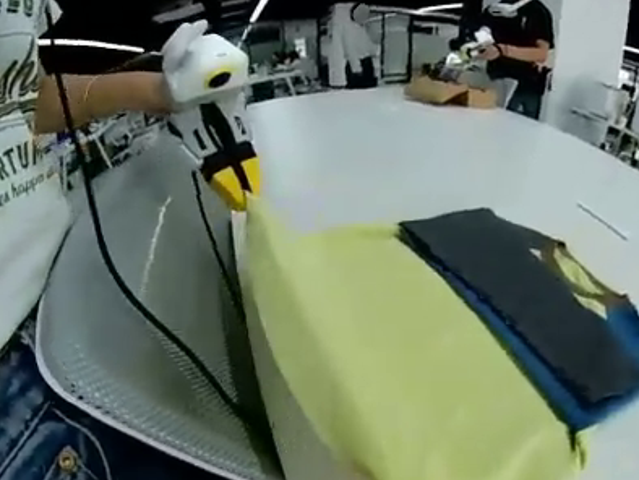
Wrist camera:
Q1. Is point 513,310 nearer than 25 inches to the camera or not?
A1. Yes

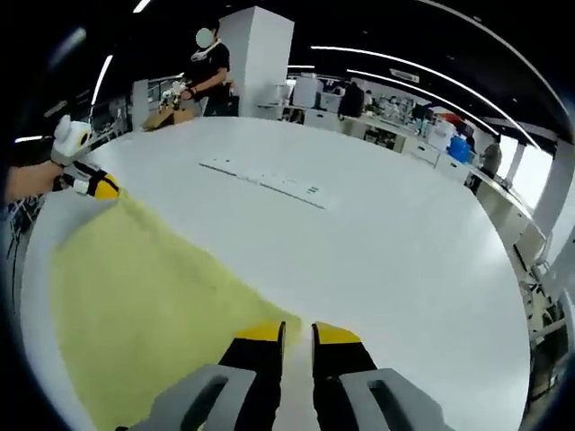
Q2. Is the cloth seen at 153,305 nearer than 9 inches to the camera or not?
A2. Yes

